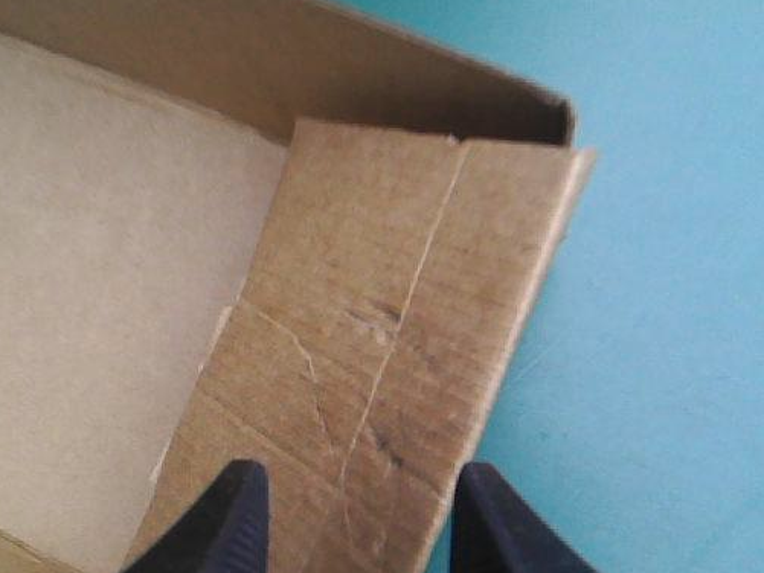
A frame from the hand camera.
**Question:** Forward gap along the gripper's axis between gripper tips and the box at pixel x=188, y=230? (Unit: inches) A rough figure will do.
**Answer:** 7 in.

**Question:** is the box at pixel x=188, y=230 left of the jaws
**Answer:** Yes.

